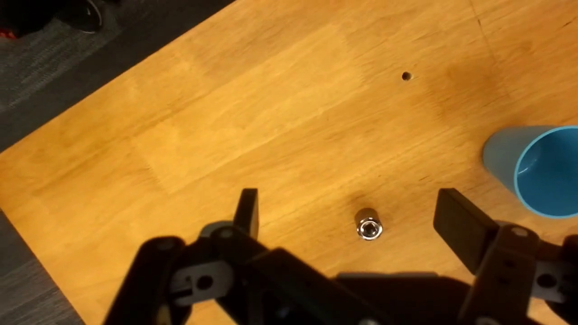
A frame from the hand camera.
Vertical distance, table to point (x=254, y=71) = 0 in
